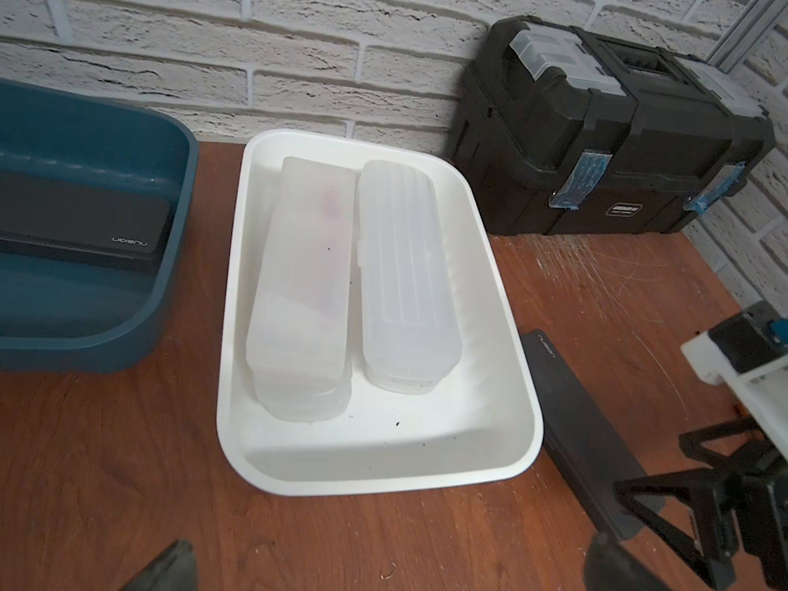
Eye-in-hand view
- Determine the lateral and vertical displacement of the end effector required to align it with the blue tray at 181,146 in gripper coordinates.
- 20.6 cm left; 6.0 cm up
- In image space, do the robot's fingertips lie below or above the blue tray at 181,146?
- below
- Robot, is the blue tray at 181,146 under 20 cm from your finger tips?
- no
